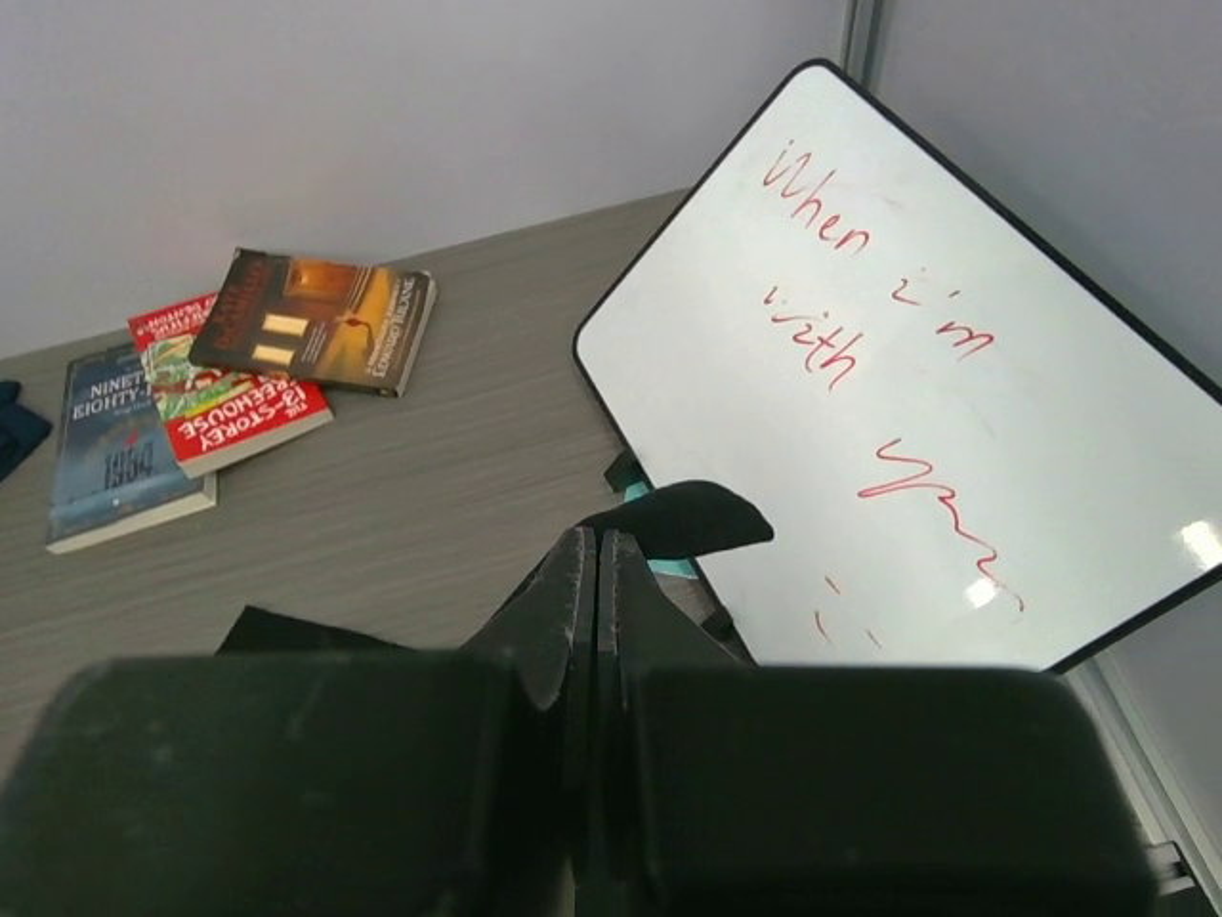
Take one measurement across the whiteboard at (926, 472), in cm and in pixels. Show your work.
Physical size ≈ 40.9 cm
Opposite edges: (652, 242), (1117, 632)
Size in pixels = √((1117 - 652)² + (632 - 242)²) = 607 px
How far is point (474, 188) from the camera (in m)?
0.71
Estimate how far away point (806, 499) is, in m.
0.48
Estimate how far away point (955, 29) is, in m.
0.54
